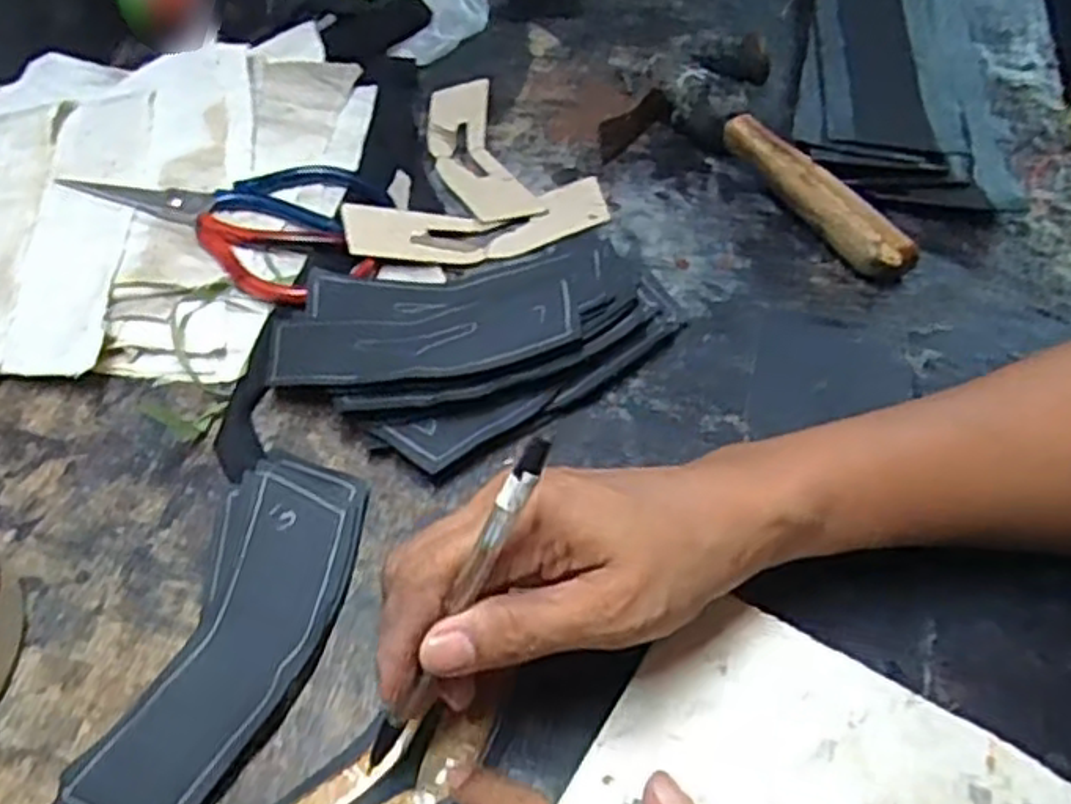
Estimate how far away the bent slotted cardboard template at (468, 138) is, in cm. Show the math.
Edge pixels: (447, 87), (506, 222)
Actual size ≈ 8.8 cm
Size in pixels = √((506 − 447)² + (222 − 87)²) = 147 px
Focal length ≈ 880 px
Depth = focal length × actual size ÷ size in pixels = 880 × 8.8 ÷ 147 = 52.7 cm
